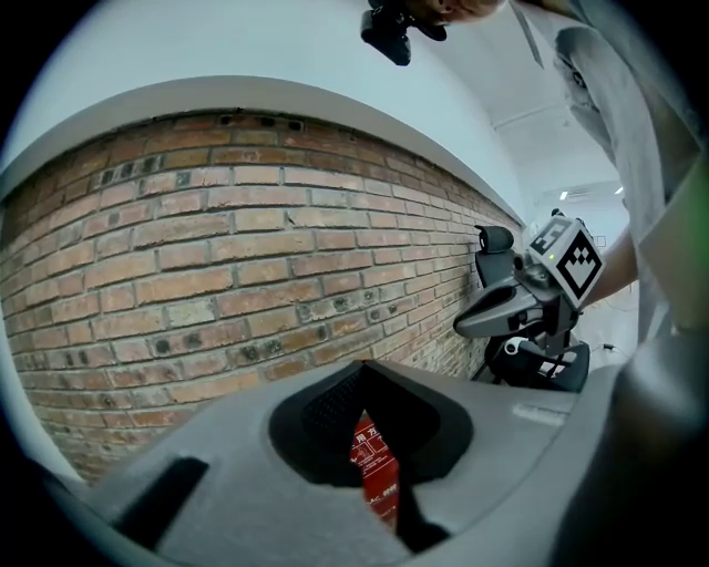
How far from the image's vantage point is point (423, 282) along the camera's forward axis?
0.638 m

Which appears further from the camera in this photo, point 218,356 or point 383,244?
point 383,244

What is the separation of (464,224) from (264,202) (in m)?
1.010

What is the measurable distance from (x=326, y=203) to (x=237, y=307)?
33.5cm

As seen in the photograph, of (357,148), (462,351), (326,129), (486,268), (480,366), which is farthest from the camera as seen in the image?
(480,366)

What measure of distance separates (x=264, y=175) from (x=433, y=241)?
659 millimetres

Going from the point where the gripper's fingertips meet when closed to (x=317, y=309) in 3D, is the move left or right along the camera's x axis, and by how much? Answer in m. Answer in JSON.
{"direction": "left", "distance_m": 0.109}

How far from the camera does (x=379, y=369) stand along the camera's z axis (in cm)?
9.7

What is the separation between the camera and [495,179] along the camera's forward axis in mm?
941

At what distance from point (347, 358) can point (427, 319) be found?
0.382 m

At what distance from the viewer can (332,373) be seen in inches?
3.57

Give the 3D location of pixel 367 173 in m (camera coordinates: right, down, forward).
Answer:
(0.032, -0.352, 0.486)

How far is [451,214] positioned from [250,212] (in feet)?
2.884

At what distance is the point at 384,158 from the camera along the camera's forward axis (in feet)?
1.726

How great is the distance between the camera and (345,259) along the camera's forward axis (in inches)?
17.77

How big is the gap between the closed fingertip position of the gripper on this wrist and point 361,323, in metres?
0.381

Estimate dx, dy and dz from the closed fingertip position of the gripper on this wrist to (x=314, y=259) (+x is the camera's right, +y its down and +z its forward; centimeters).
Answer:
(-11.5, -10.7, 29.4)

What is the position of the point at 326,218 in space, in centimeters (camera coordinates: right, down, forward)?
(-8.2, -16.5, 41.9)

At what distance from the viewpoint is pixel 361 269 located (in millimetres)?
485

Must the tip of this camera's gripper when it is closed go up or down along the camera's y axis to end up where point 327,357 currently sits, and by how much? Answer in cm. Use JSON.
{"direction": "down", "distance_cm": 15.2}

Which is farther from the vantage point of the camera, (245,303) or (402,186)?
(402,186)

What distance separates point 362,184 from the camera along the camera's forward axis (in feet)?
1.569

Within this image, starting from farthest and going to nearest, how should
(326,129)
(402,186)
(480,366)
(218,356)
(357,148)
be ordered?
1. (480,366)
2. (402,186)
3. (357,148)
4. (326,129)
5. (218,356)

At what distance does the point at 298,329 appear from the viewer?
0.387m

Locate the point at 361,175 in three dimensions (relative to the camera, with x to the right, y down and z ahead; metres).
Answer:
(0.014, -0.335, 0.475)

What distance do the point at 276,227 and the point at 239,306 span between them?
0.638 feet

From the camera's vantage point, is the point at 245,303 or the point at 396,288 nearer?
the point at 245,303
